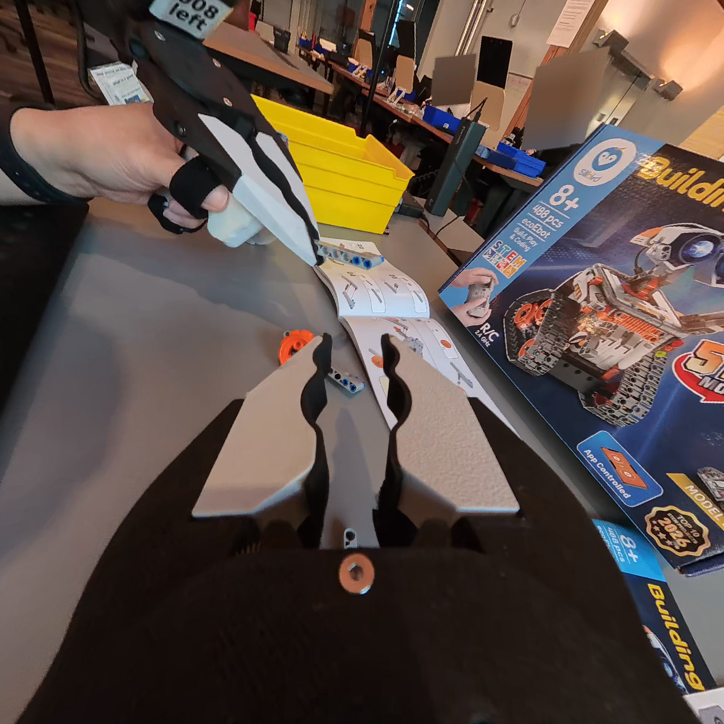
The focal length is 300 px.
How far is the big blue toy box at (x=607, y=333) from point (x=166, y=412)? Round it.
Roughly 14 inches.

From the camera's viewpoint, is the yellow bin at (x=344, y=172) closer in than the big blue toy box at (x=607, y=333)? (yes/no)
No.

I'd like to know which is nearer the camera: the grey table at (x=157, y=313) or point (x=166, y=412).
Point (x=166, y=412) sits closer.

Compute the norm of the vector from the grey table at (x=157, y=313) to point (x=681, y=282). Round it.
Somewhere around 16 inches.

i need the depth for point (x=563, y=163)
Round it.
Approximately 12 inches.

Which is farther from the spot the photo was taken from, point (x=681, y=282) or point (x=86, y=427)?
Point (x=681, y=282).

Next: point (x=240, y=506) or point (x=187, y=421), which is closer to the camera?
point (x=240, y=506)

